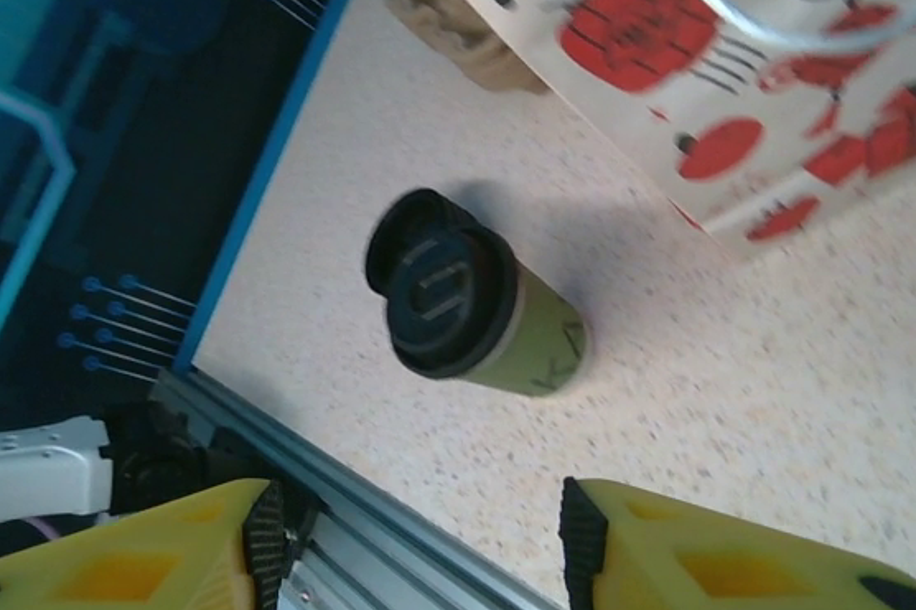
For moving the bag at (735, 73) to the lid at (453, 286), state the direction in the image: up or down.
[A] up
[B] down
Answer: B
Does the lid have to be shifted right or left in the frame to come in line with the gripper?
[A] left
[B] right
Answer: A
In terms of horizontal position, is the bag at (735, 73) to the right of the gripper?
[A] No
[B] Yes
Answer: B
